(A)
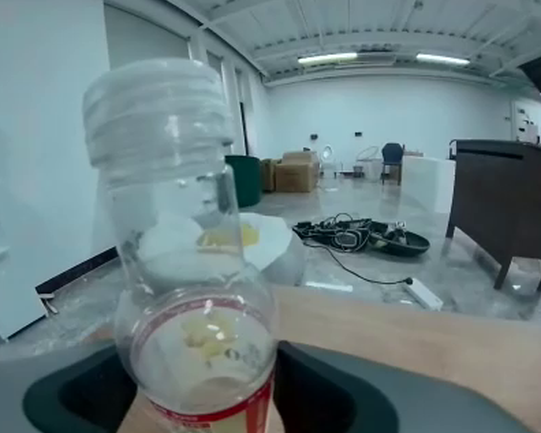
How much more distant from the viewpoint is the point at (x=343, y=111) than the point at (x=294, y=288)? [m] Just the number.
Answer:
4.66
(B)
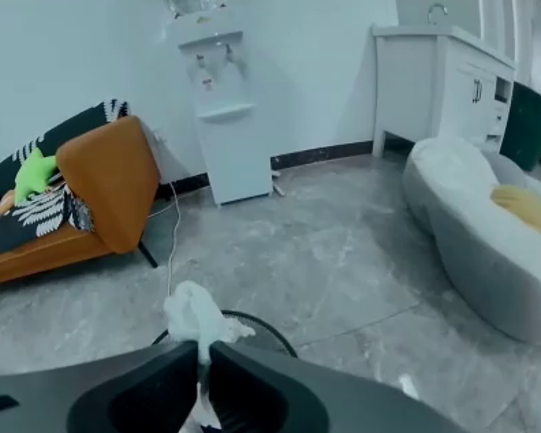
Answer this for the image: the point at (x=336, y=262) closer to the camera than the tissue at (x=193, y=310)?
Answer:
no
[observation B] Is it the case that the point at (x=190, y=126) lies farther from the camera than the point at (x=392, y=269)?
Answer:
yes
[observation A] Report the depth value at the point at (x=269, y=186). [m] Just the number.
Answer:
3.61
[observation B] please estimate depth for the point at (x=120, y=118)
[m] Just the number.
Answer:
0.80
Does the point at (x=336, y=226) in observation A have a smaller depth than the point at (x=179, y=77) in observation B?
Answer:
no
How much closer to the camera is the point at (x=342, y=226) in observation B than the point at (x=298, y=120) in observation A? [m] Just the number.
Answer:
4.41
